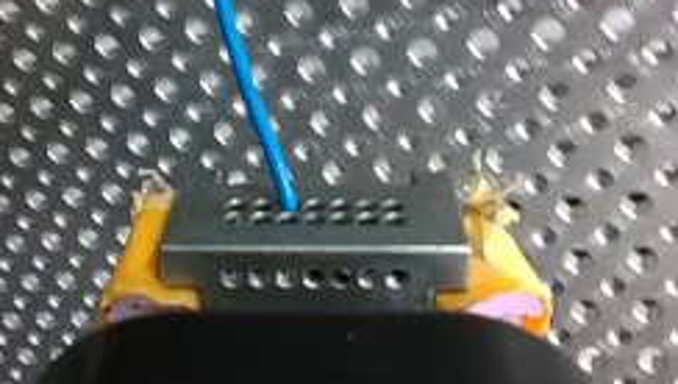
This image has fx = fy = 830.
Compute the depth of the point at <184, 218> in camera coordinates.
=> Its depth is about 12 centimeters.
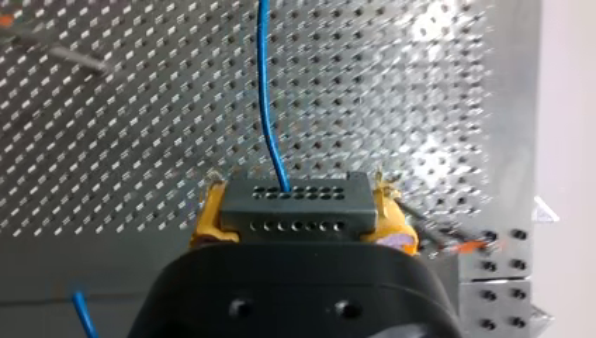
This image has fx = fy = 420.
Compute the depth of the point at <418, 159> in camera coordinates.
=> Its depth is about 41 centimeters.
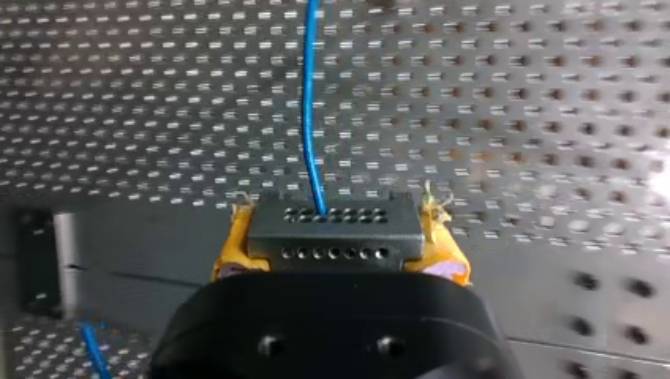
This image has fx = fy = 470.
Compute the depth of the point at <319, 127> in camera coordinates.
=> Its depth is about 34 centimeters.
